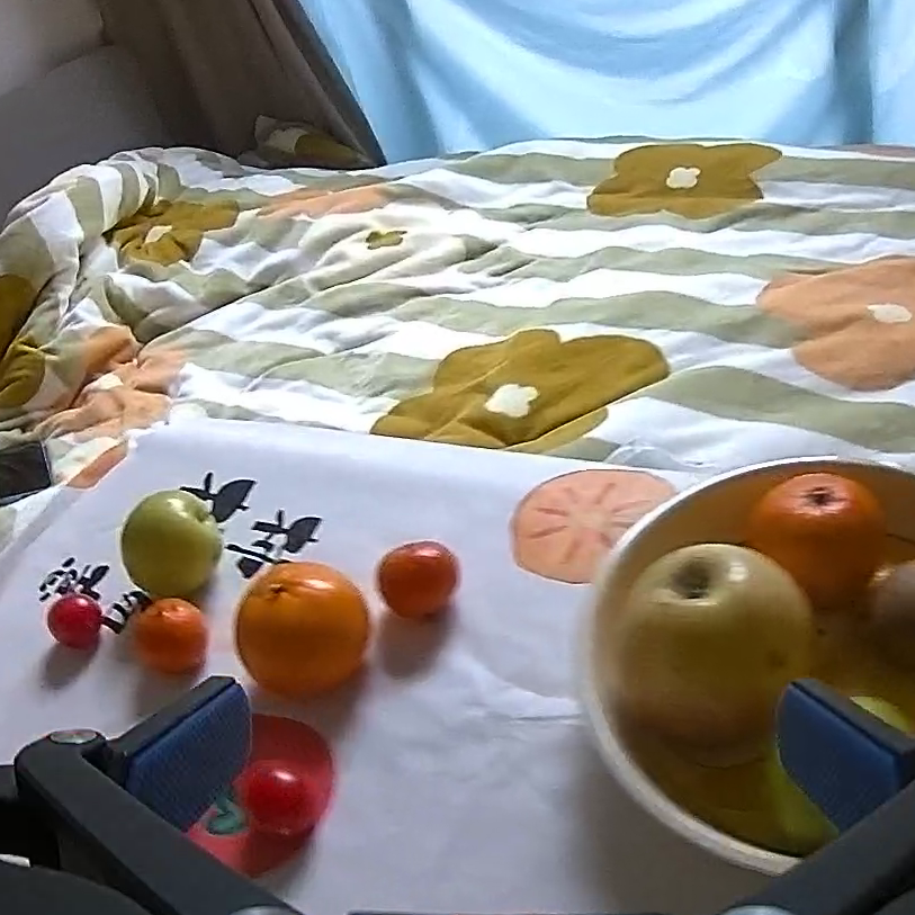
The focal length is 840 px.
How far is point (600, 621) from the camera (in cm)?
32.0
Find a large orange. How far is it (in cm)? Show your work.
Pixel: (299, 620)
Edges: (302, 563), (302, 697)
Span in pixels = 697 - 563 = 134 px
Actual span ≈ 5.8 cm
Depth = focal length · actual span / span in pixels = 840 · 5.8 / 134 = 36.4 cm
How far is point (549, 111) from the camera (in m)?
1.601
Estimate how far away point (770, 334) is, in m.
0.829
